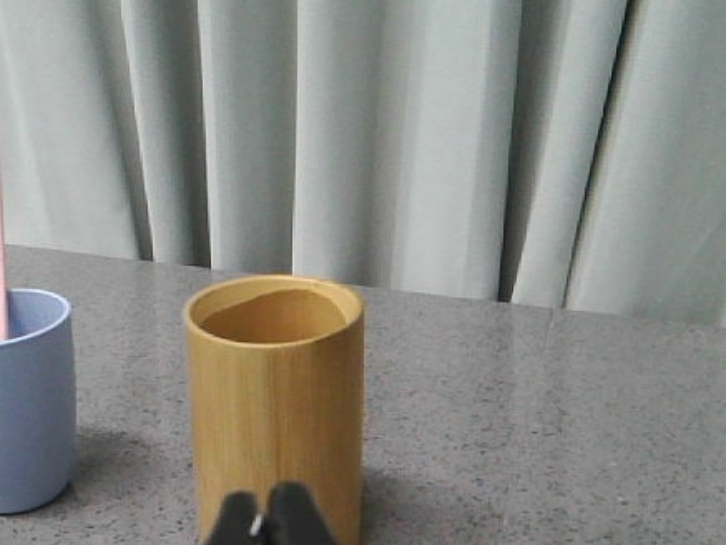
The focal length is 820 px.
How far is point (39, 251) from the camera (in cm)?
85.6
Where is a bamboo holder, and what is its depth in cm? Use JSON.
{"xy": [293, 328], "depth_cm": 39.9}
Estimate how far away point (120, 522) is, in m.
0.429
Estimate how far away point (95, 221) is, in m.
0.827
